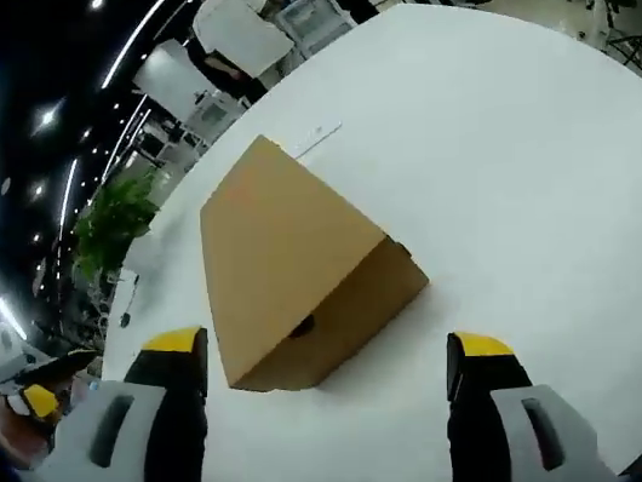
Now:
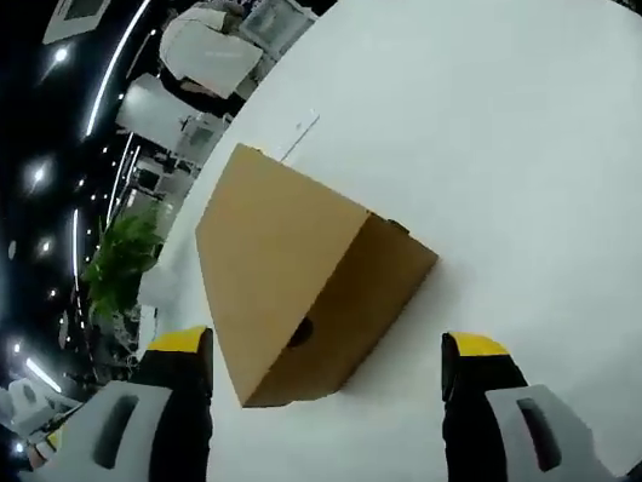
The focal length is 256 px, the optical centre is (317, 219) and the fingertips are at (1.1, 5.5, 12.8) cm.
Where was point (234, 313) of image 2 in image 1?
[232, 304]
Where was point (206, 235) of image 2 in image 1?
[211, 220]
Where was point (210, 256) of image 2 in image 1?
[214, 239]
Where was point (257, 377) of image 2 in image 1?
[249, 363]
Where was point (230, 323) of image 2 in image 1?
[227, 313]
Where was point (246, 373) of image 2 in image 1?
[238, 357]
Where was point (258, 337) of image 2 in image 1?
[258, 326]
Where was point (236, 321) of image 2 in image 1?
[234, 312]
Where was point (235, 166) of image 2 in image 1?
[253, 157]
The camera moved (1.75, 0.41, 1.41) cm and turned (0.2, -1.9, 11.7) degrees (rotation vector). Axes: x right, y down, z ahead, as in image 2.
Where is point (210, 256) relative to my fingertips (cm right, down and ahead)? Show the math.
Same point in image 1: (214, 239)
Lens distortion: too large to triangulate
Depth by eye ~ 27.0 cm
Right of the camera ~ -12.2 cm
Down from the camera ~ 4.1 cm
Offset = (right, down, depth) - fingertips = (-12.2, 4.1, 27.0) - (1.1, 5.5, 12.8) = (-13.3, -1.4, 14.2) cm
Between the fingers? no
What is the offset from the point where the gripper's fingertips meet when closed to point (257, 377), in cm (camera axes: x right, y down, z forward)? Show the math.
Same point in image 1: (249, 363)
Lens distortion: too large to triangulate
Depth by eye ~ 13.3 cm
Right of the camera ~ -3.7 cm
Down from the camera ~ 9.7 cm
Offset = (right, down, depth) - fingertips = (-3.7, 9.7, 13.3) - (1.1, 5.5, 12.8) = (-4.8, 4.2, 0.5) cm
Between the fingers? no
